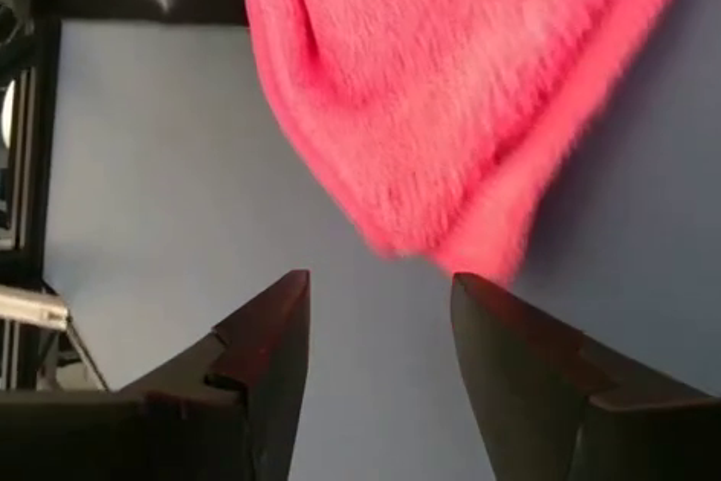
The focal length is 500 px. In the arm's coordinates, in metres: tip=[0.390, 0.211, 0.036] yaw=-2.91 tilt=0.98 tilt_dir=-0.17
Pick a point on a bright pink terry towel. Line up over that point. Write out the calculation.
Bright pink terry towel: pixel (446, 40)
Spot straight below the gripper: (455, 281)
Gap right in the image ≈ -0.001 m
Gap up in the image ≈ 0.059 m
Image right, in the arm's axes = (cos(yaw), sin(yaw)) = (cos(-2.91), sin(-2.91)) = (-0.973, -0.230)
Image up, in the arm's axes = (-sin(yaw), cos(yaw)) = (0.230, -0.973)
Move = gap right × image right + gap up × image up = -0.001 × (-0.973, -0.230) + 0.059 × (0.230, -0.973) = (0.015, -0.057) m
Goal = tip + move = (0.390, 0.211) + (0.015, -0.057) = (0.405, 0.154) m
Length of the move = √(0.015² + (-0.057)²) = 0.059 m
Lined up before moving (within 0.02 m)? 0.059 ≥ 0.02, so no
